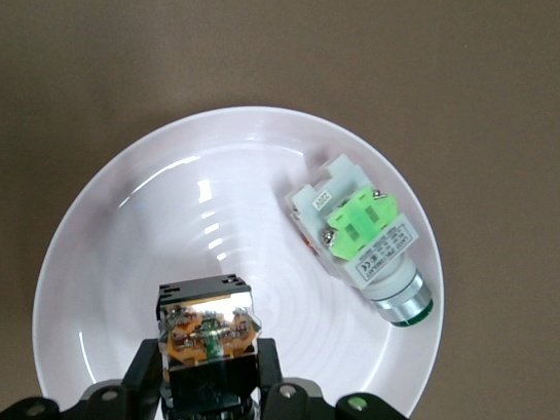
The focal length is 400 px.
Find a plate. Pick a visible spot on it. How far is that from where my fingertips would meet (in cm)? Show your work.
Where the fingertips would meet: at (207, 361), depth: about 16.4 cm
Plate: at (186, 204), depth: about 17.9 cm
Forward = object depth - fingertip depth = 17.9 - 16.4 = 1.5 cm
Right of the fingertips: about -1.0 cm
Down from the fingertips: about -6.5 cm
Distance = sqrt(forward^2 + right^2 + down^2) = sqrt(1.5^2 + (-1.0)^2 + (-6.5)^2) = 6.7 cm
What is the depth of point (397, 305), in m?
0.178
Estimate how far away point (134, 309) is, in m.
0.177
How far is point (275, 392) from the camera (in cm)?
11.6
